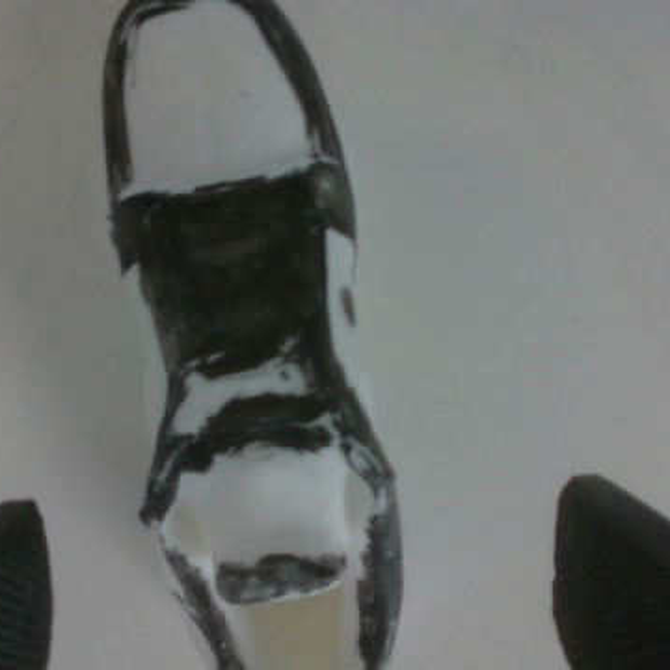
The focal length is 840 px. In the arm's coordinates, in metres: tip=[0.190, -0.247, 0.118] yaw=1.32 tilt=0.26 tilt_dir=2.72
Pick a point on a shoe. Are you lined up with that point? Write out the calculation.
Shoe: at (270, 514)
Going straight down, the gripper lands at: (308, 486)
Error right in the image: about -0.006 m
Error up in the image: about -0.004 m
Image right, in the arm's axes = (cos(yaw), sin(yaw)) = (cos(1.32), sin(1.32)) = (0.248, 0.969)
Image up, in the arm's axes = (-sin(yaw), cos(yaw)) = (-0.969, 0.248)
Move = error right * image right + error up * image up = -0.006 * (0.248, 0.969) + (-0.004) * (-0.969, 0.248) = (0.002, -0.007) m
Goal = tip + move = (0.190, -0.247) + (0.002, -0.007) = (0.192, -0.254) m
Distance to move = sqrt(0.002^2 + (-0.007)^2) = 0.007 m
Lined up (within 0.02 m)? 0.007 < 0.02, so yes
